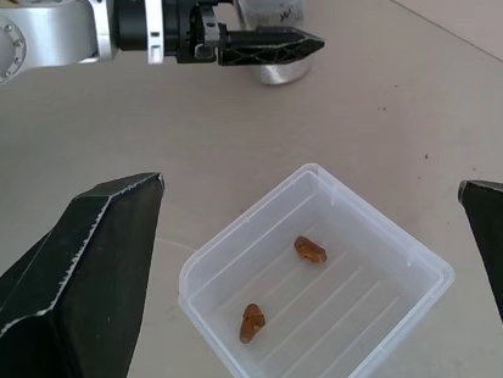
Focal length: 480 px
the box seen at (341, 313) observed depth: 26.8 centimeters.
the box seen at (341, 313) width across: 10.4 centimeters.
